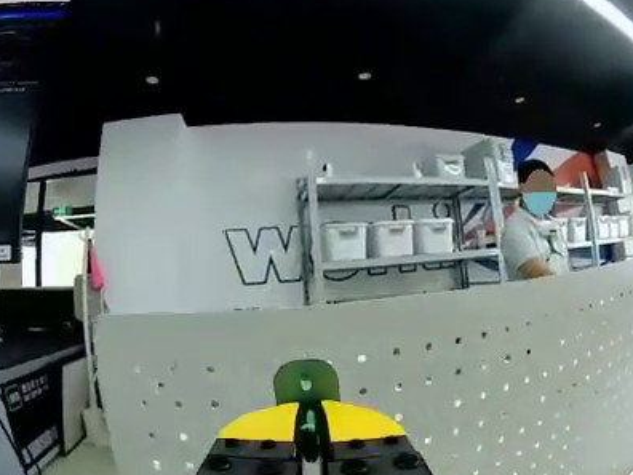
[INFO] depth of the spot at pixel (213, 248): 268 cm
[INFO] depth of the spot at pixel (387, 245): 227 cm
[INFO] depth of the spot at pixel (589, 203): 273 cm
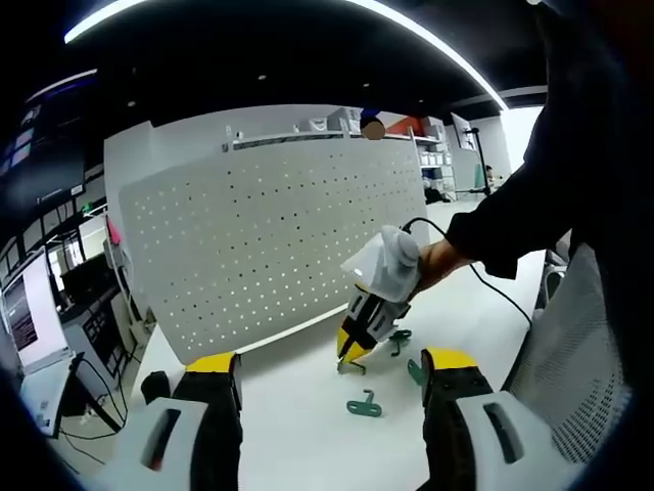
[INFO] depth of the spot at pixel (147, 194): 26 cm
[INFO] depth of the spot at pixel (391, 149): 50 cm
[INFO] depth of the spot at pixel (448, 133): 447 cm
